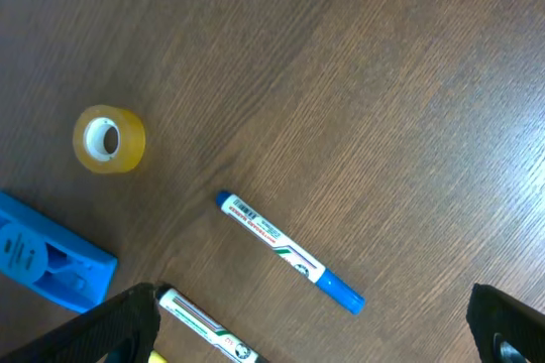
From the tips of the fingers, how far is it to the blue marker at pixel (x=234, y=207) in millimeters? 171 mm.
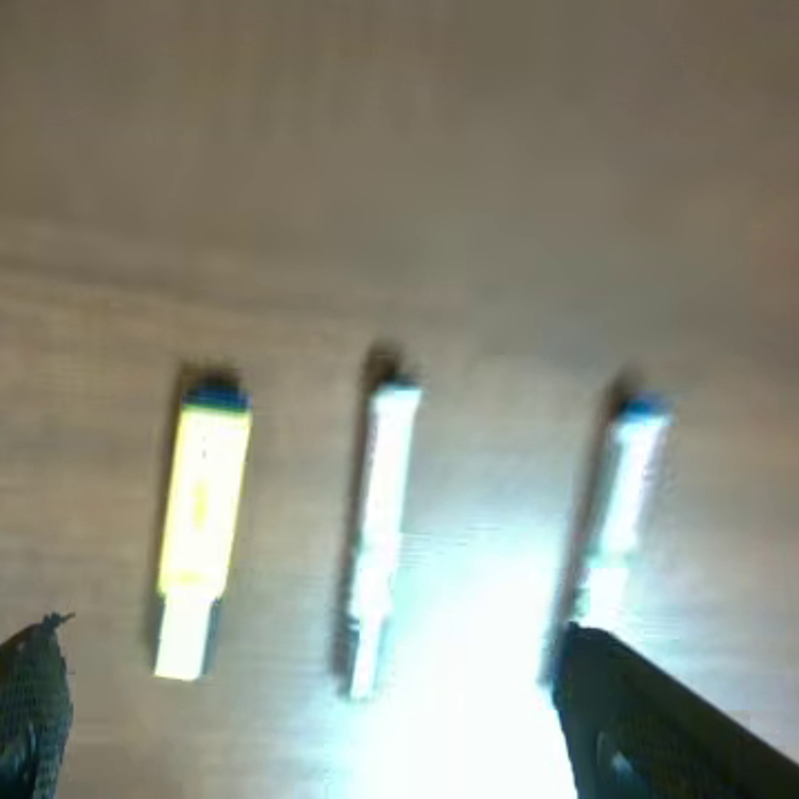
From the tips of the fingers, how far is it to the yellow highlighter at pixel (x=214, y=429) in millimeters? 182 mm.
